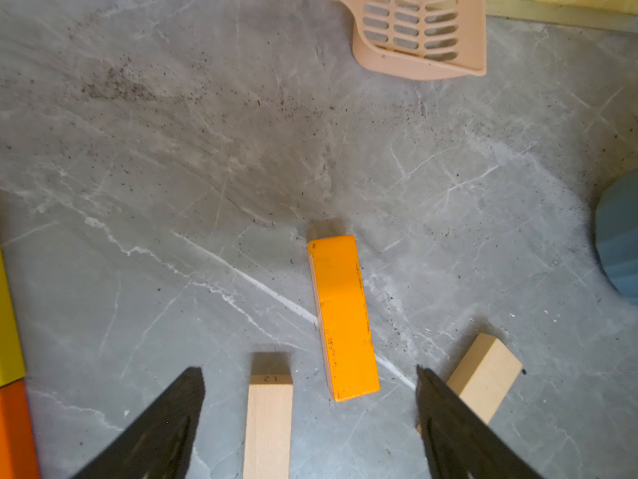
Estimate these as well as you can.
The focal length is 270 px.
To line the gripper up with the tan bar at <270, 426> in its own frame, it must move 66 millimetres down.
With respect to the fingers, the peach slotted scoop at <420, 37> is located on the right.
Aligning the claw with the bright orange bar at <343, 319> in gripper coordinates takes 24 millimetres right and 27 millimetres down.
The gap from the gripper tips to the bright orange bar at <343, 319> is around 69 millimetres.
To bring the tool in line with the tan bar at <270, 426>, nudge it left.
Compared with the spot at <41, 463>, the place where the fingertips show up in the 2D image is higher.
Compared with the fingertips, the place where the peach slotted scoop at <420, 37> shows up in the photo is higher.
